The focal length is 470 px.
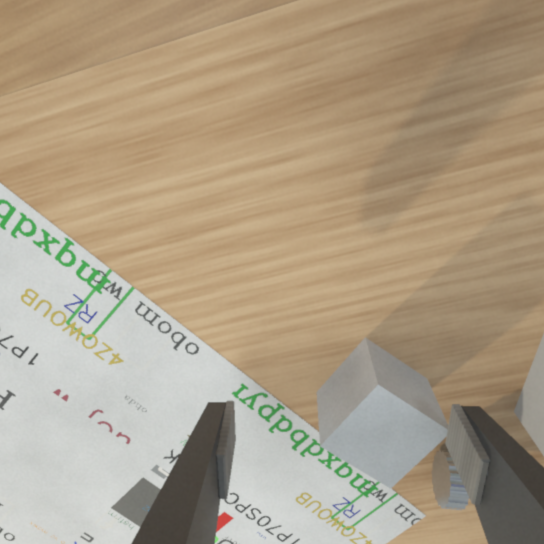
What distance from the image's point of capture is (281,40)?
0.417 ft

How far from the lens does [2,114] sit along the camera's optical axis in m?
0.138

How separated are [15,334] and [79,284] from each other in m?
0.033

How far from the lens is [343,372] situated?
0.157 m

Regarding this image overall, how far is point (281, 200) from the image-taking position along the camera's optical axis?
14.3 cm

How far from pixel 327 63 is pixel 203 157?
0.144ft

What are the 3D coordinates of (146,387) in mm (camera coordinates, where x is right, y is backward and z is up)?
(-46, -170, -42)

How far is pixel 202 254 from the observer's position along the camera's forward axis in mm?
151

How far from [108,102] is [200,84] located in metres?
0.028

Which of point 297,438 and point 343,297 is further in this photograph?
point 297,438

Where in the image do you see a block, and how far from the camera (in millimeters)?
[379,414], 136 millimeters

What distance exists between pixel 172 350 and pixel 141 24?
0.102 meters

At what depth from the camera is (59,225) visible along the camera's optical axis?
0.150 m

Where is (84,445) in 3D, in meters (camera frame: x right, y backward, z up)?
(-0.073, -0.181, -0.067)

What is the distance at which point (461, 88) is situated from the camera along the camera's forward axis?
129 millimetres

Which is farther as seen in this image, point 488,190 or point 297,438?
point 297,438

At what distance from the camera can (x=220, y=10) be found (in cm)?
12.6
